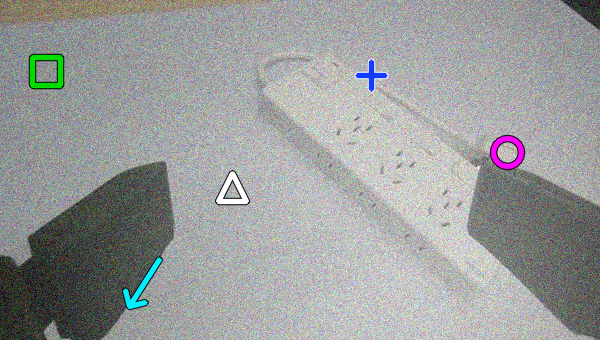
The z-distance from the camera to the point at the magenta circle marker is 25 cm.
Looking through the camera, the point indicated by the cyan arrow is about 18 cm away.
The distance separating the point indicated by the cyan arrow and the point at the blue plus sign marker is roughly 28 cm.
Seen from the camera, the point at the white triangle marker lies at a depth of 23 cm.
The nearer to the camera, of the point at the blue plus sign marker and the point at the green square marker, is the point at the green square marker.
